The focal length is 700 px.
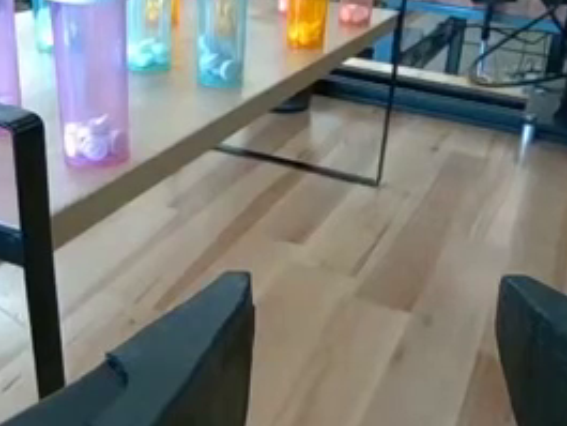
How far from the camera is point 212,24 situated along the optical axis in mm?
316

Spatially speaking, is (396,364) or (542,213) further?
(542,213)

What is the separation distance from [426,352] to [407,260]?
0.102 meters

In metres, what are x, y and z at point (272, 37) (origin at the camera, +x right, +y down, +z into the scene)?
(-0.006, -0.108, 0.426)

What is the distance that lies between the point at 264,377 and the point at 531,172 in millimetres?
387

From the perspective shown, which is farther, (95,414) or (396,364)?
(396,364)

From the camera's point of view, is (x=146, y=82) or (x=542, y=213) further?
(x=542, y=213)

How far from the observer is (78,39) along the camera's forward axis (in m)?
0.218

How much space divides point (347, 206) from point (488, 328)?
173mm

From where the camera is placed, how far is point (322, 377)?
0.373 m

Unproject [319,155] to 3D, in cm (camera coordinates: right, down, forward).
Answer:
(3.5, -5.4, 65.1)

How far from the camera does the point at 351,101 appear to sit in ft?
2.618

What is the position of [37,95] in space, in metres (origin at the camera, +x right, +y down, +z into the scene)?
(-0.104, -0.050, 0.299)

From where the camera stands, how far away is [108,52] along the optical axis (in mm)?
224

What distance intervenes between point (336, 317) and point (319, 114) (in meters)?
0.373

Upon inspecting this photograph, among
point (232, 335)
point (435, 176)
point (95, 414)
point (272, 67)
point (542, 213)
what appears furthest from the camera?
point (435, 176)

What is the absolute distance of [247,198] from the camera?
55.8cm

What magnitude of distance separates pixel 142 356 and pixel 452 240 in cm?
46.0

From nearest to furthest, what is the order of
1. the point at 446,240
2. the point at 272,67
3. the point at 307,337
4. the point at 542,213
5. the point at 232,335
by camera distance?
the point at 232,335 → the point at 272,67 → the point at 307,337 → the point at 446,240 → the point at 542,213

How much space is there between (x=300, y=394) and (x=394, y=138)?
0.392 meters

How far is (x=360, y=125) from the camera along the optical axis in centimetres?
73.2

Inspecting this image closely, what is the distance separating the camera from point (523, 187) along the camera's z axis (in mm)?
611

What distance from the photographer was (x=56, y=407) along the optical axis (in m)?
0.066
